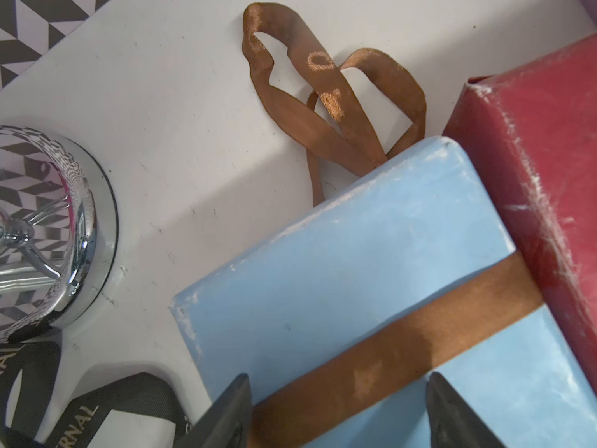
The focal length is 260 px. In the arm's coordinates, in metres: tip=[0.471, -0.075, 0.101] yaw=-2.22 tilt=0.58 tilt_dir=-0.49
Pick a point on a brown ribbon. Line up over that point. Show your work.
Brown ribbon: at (395, 356)
Where the gripper would land: (318, 372)
Gap right in the picture ≈ 0.027 m
Gap up in the picture ≈ 0.007 m
Picture right, in the arm's axes = (cos(yaw), sin(yaw)) = (cos(-2.22), sin(-2.22)) = (-0.605, -0.797)
Picture up, in the arm's axes = (-sin(yaw), cos(yaw)) = (0.797, -0.605)
Move = gap right × picture right + gap up × picture up = 0.027 × (-0.605, -0.797) + 0.007 × (0.797, -0.605) = (-0.011, -0.026) m
New position = tip + move = (0.471, -0.075) + (-0.011, -0.026) = (0.460, -0.101) m
Length of the move = √((-0.011)² + (-0.026)²) = 0.028 m
Lined up to begin with (within 0.02 m)? 0.028 ≥ 0.02, so no
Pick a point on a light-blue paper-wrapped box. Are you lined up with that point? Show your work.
Light-blue paper-wrapped box: at (387, 246)
Where the gripper would land: (318, 372)
Gap right in the picture ≈ 0.026 m
Gap up in the picture ≈ 0.044 m
Picture right, in the arm's axes = (cos(yaw), sin(yaw)) = (cos(-2.22), sin(-2.22)) = (-0.605, -0.797)
Picture up, in the arm's axes = (-sin(yaw), cos(yaw)) = (0.797, -0.605)
Move = gap right × picture right + gap up × picture up = 0.026 × (-0.605, -0.797) + 0.044 × (0.797, -0.605) = (0.019, -0.047) m
New position = tip + move = (0.471, -0.075) + (0.019, -0.047) = (0.490, -0.122) m
Length of the move = √(0.019² + (-0.047)²) = 0.051 m
Lined up (within 0.02 m)? 0.051 ≥ 0.02, so no
